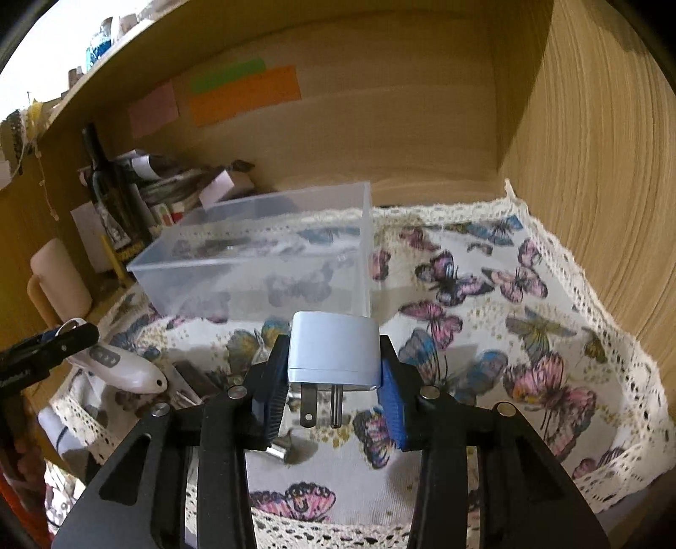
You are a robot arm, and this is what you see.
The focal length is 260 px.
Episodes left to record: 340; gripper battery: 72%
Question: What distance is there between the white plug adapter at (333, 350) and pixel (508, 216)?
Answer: 34.3 centimetres

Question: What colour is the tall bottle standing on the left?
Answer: The tall bottle is dark, close to black.

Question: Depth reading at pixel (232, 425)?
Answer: 5.9 centimetres

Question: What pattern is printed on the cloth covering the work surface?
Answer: The cloth is printed with butterflies.

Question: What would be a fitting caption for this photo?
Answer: A gripper holds up a white plug adapter in front of a clear plastic bin on a decorated desk.

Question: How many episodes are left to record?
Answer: There are 340 episodes left to record.

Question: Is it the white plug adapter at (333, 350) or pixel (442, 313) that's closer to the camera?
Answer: the white plug adapter at (333, 350)

